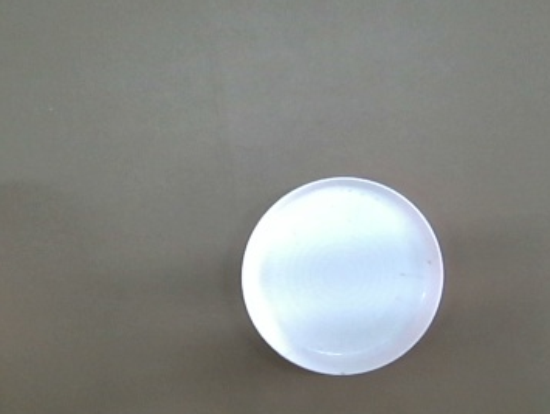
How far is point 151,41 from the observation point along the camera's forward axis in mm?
556

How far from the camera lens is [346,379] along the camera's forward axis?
0.575 metres

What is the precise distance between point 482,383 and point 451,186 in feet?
0.644

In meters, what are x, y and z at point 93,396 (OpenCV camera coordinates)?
(-0.179, 0.187, 0.586)

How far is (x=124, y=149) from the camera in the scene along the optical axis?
0.565 meters

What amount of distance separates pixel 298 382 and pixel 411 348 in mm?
115

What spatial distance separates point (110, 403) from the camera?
58.6 centimetres

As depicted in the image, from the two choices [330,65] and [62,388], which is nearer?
[330,65]

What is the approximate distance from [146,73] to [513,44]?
334 mm

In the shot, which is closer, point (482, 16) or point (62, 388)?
point (482, 16)

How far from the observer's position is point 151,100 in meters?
0.560

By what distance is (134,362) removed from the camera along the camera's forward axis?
582 millimetres

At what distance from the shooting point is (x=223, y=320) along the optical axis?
57.5cm

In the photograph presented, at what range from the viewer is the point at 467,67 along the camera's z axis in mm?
546

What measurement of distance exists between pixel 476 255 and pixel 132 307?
332 mm

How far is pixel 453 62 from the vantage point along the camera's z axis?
1.791 ft

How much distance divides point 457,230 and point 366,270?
94 mm

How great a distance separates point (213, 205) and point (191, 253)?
0.050 metres

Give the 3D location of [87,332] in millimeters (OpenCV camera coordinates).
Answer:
(-181, 122, 581)

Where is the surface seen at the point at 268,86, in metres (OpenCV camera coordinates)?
(-0.005, -0.109, 0.555)
